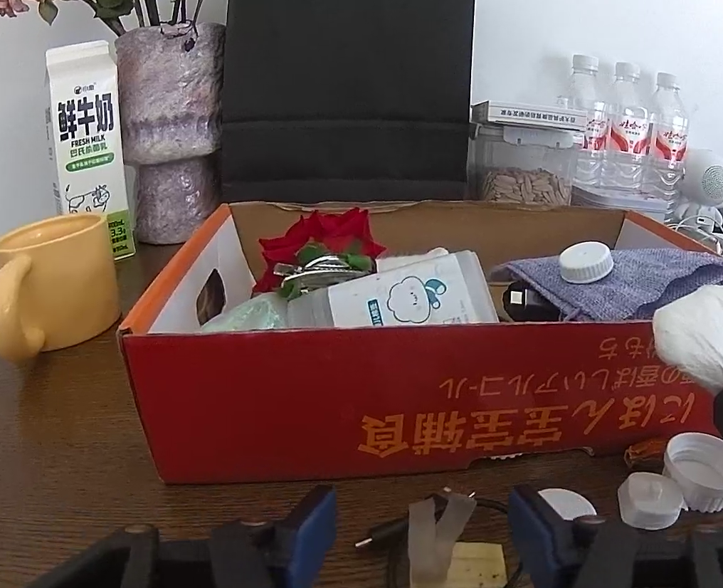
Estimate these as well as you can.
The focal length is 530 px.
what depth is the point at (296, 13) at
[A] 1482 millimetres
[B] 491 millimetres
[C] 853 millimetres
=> B
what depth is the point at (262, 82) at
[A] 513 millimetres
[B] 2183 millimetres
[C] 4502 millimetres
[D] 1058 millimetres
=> A
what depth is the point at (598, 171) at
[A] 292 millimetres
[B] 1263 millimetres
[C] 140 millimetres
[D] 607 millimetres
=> D
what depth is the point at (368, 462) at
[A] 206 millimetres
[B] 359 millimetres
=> A
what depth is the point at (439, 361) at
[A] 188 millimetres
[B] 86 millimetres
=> A
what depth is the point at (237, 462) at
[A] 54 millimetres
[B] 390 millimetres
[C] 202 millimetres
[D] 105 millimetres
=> C
